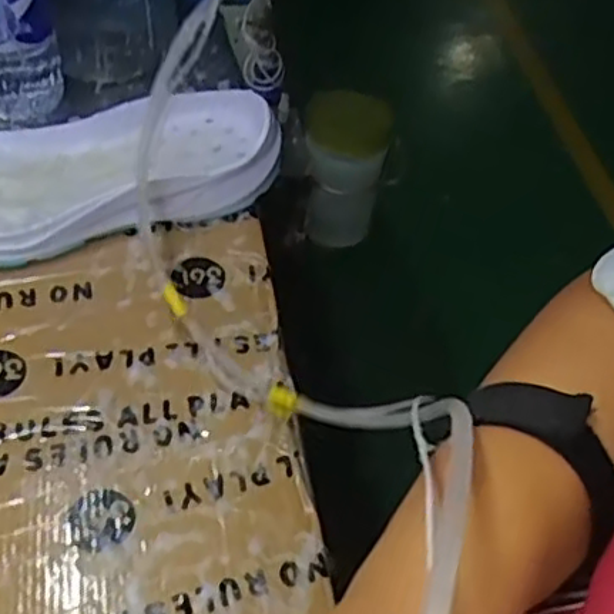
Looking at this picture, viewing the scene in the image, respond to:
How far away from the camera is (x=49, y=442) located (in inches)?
17.22

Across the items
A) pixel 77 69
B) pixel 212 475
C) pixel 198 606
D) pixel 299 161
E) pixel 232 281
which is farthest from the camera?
pixel 299 161

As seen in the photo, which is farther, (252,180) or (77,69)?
(77,69)

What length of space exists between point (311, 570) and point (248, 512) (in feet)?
0.147

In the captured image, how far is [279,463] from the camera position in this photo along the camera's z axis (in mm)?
443

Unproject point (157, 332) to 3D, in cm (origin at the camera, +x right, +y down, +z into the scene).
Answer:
(-9.1, 1.6, 49.3)

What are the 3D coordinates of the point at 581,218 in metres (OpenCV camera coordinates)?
(0.645, -0.207, 1.854)

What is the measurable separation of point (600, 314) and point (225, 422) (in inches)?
8.94

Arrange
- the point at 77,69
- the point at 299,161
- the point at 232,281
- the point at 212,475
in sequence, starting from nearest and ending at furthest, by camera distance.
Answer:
the point at 212,475 → the point at 232,281 → the point at 77,69 → the point at 299,161

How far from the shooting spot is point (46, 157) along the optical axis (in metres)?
0.539

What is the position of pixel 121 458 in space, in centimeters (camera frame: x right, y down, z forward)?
(-9.9, 8.1, 43.5)

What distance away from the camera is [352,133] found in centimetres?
73.8

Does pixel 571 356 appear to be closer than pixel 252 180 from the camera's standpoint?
Yes

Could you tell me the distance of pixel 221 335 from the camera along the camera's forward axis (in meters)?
0.493

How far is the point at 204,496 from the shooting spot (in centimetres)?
42.6

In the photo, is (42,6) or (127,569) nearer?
(127,569)

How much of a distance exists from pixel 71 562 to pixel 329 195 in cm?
43.1

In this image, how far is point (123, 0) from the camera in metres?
0.592

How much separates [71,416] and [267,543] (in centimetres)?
13.0

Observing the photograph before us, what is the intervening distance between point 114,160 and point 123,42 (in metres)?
0.130

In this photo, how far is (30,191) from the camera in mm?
523

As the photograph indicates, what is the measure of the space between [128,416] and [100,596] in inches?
3.90

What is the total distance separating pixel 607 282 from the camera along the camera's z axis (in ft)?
1.030
